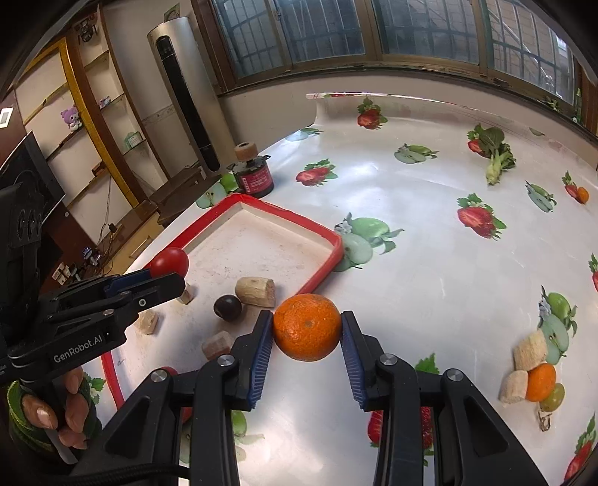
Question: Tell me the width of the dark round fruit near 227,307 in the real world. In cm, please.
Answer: Probably around 2.8 centimetres.

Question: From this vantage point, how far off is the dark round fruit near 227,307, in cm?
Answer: I'd say 20.8 centimetres.

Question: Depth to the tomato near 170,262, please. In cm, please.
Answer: Its depth is about 15.8 centimetres.

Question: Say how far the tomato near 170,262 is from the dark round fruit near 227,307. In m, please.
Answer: Just about 0.074 metres.

